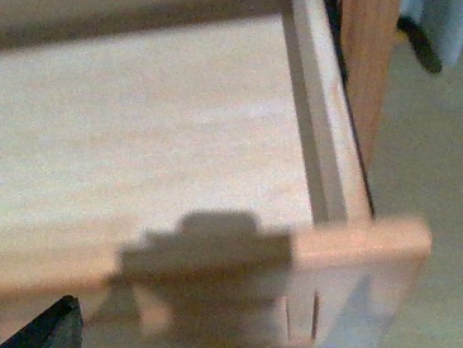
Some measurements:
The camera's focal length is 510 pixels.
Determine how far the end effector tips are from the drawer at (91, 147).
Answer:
0.289 m away.
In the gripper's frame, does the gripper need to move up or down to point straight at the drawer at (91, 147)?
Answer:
It's down.
